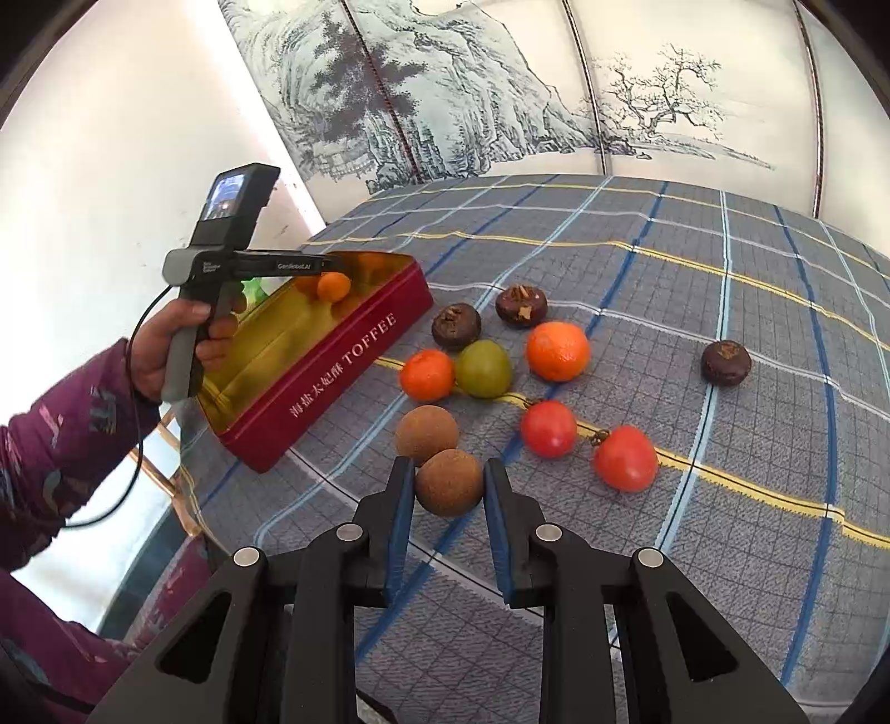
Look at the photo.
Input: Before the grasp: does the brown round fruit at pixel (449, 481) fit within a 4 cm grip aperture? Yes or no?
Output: yes
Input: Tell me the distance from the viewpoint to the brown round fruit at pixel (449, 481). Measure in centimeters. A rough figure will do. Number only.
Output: 11
